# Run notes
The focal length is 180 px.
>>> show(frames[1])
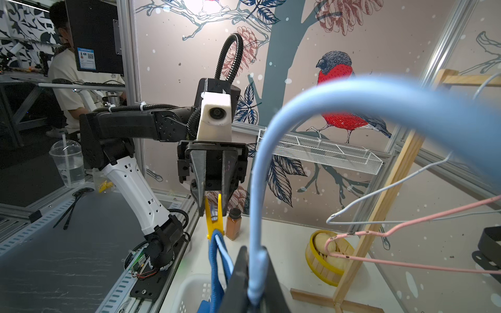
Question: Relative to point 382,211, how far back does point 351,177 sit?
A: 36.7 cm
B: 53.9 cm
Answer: A

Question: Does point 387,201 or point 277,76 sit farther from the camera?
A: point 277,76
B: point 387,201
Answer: A

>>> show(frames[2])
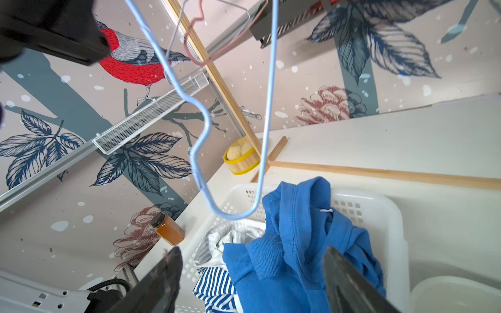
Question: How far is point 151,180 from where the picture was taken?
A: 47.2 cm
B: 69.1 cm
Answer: B

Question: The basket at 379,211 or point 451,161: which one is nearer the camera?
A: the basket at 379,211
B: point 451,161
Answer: A

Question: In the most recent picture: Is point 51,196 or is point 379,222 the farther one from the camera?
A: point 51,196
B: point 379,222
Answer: A

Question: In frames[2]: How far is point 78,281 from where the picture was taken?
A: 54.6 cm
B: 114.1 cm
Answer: A

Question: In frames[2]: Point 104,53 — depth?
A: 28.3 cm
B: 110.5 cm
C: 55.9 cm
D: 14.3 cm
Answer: D

